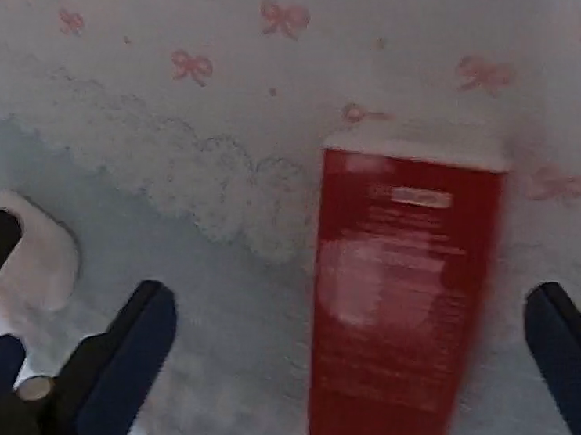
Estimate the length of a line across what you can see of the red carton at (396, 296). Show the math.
Physical size ≈ 4.1 cm
Opposite edges: (315, 282), (480, 311)
Size in the image = √((480 − 315)² + (311 − 282)²) = 168 px
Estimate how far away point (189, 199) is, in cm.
16.8
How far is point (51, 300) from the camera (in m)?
0.19
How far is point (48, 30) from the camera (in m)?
0.17
